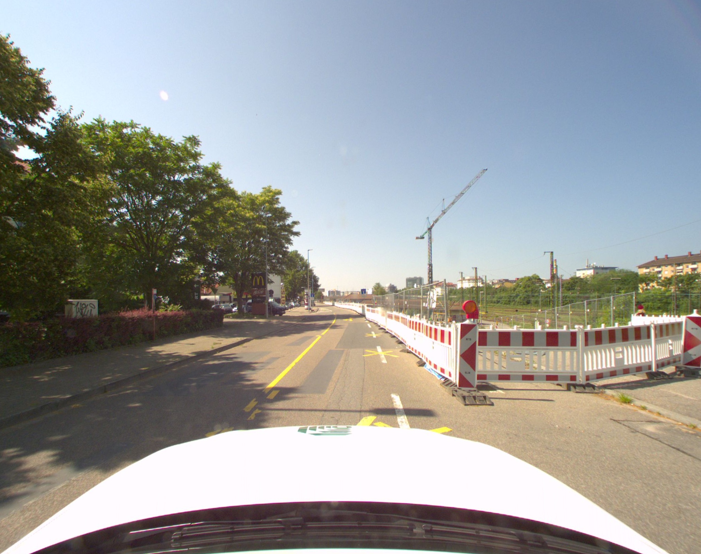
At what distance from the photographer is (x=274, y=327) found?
20.7m

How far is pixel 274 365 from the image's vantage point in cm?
785

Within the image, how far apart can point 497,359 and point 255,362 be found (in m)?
6.40

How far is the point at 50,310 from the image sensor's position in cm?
864

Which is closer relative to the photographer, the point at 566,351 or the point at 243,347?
the point at 566,351

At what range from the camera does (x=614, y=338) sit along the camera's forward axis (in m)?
6.49

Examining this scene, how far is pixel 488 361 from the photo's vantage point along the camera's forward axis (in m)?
8.62

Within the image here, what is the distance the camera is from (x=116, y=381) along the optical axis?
19.6 feet

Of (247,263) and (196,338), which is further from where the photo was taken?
(247,263)

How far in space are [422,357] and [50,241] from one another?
10.2 m

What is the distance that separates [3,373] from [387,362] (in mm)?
8515

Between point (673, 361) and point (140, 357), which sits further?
point (140, 357)

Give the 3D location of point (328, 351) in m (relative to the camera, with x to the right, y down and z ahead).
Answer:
(-0.73, 2.28, 10.04)

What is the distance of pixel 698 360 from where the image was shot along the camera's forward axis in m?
8.87

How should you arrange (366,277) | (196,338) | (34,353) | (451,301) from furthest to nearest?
(451,301)
(366,277)
(196,338)
(34,353)

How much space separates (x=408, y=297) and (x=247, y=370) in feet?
25.2

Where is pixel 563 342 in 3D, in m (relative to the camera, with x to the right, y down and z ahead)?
(3.63, 1.14, 6.03)

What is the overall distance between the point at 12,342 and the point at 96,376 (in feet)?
8.19

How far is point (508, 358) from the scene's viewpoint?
9089 millimetres

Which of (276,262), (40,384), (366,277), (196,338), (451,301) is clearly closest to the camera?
(40,384)

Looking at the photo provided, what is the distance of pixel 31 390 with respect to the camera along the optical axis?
5.17 metres

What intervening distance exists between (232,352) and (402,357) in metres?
5.46

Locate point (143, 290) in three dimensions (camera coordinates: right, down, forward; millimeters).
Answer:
(-12711, 814, 19109)
